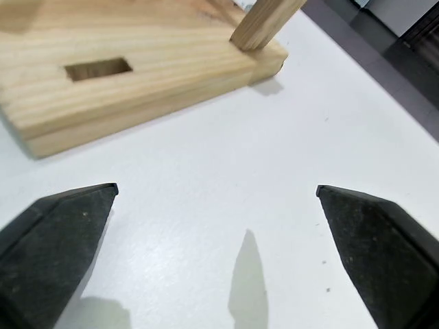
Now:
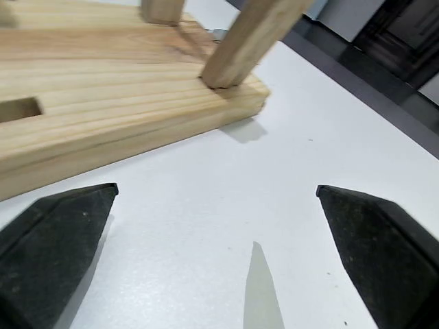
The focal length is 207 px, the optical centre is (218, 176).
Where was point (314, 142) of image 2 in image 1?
[330, 126]
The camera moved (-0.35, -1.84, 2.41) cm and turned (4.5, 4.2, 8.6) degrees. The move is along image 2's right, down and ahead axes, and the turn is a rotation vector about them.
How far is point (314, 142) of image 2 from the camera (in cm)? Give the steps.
Match in image 1: (330, 126)
Lens distortion: small
Corrected for the turn = (330, 126) rotated by (-4.5, -4.2, -8.6) degrees = (302, 130)
Shift in x = 302 - 314 = -12 px
Pixels from centre = 302 - 218 = 84 px
Depth = (focal length * move right - pixels from centre * move ahead) / shift = (207 * (-0.35) - 84 * 2.41) / (-12) = (-72.45 - 202.44) / (-12) = -274.89 / (-12) = 22.9 cm
